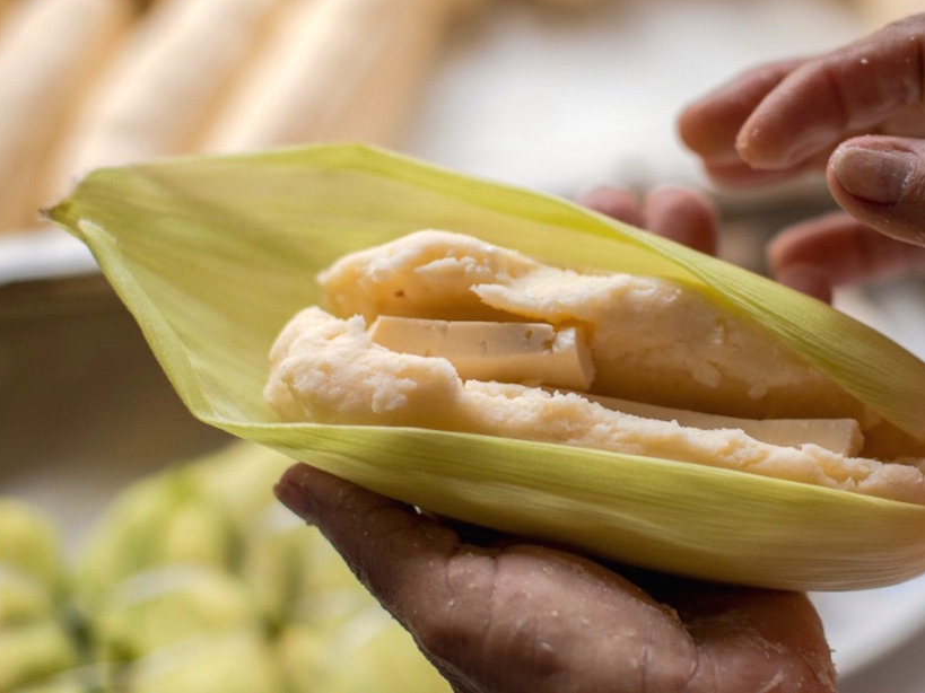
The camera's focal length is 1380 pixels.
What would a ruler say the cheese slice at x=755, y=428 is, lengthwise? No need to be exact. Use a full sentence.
The longest measurement of the cheese slice at x=755, y=428 is around 0.06 m.
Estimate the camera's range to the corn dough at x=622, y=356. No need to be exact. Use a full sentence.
The camera sees the corn dough at x=622, y=356 at a depth of 0.29 m.
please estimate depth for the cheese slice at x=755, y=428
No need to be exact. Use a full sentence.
The camera depth at the cheese slice at x=755, y=428 is 0.29 m.
